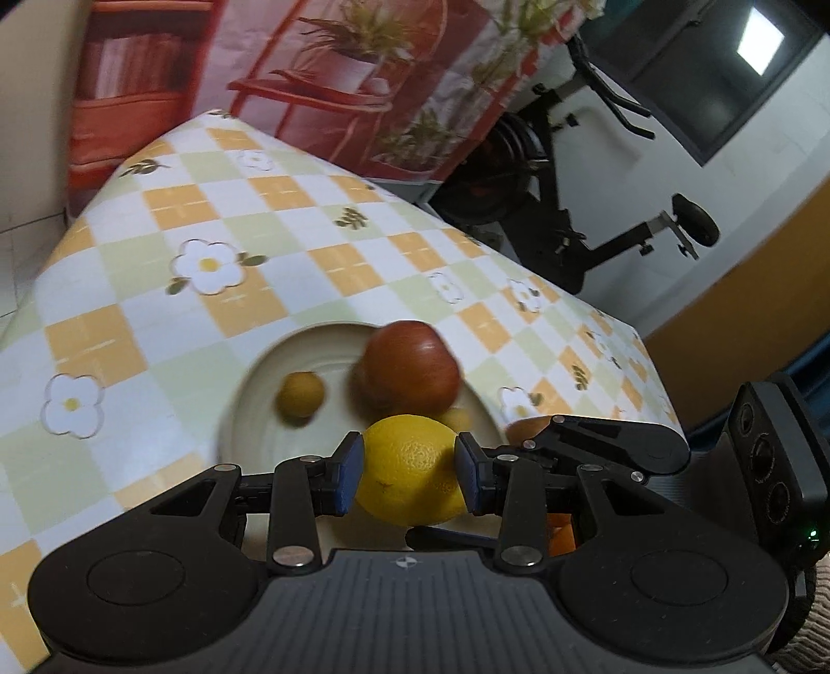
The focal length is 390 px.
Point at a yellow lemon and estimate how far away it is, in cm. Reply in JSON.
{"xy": [407, 483], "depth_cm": 15.2}
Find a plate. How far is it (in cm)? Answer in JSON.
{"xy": [254, 438], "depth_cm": 18.9}
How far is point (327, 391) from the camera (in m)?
0.240
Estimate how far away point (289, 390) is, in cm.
20.6
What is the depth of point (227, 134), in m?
0.355
